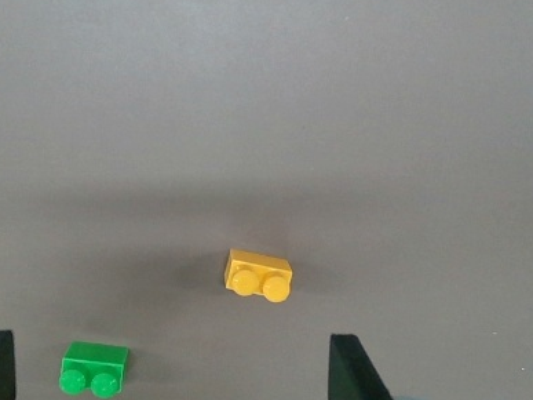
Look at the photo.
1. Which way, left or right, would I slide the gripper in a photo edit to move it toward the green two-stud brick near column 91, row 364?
left
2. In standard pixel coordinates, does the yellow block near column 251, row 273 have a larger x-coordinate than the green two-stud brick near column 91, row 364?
yes
